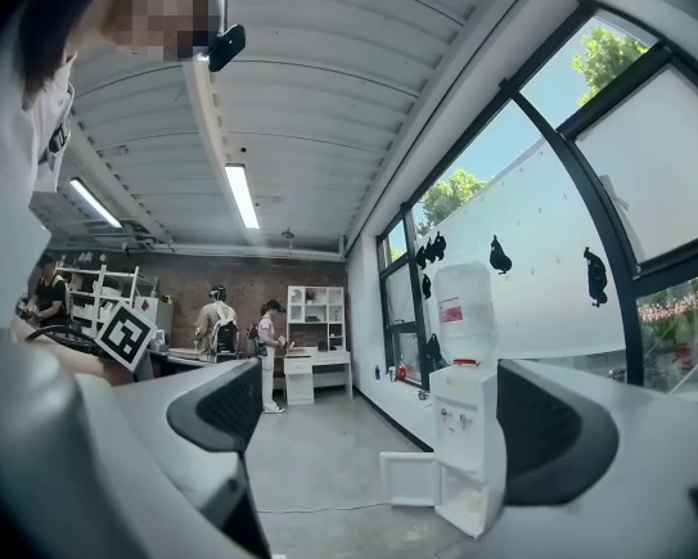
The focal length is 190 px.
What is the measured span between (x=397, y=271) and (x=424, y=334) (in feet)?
3.32

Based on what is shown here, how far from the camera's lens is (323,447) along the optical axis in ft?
4.99

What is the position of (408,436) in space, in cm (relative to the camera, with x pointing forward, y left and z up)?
(154.6, -53.7, -155.0)

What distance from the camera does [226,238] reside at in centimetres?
365.8

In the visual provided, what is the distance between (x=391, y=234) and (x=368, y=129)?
164.6 centimetres

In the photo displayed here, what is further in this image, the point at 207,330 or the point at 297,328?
the point at 297,328

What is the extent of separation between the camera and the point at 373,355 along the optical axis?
2778 mm

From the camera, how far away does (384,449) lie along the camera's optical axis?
142.0 centimetres

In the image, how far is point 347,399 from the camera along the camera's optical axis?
2982 millimetres

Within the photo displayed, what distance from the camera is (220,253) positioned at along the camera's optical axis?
358.0 cm

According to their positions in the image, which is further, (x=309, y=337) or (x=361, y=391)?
(x=309, y=337)

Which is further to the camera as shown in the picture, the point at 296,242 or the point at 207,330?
the point at 296,242

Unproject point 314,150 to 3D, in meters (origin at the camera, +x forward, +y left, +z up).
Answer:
(1.919, 0.418, 1.430)

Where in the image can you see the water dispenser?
[471,431]

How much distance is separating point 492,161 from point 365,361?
3006 millimetres

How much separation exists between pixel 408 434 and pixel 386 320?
1619 millimetres

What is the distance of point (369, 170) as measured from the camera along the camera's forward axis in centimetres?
221.9

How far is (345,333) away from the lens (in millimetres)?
3657
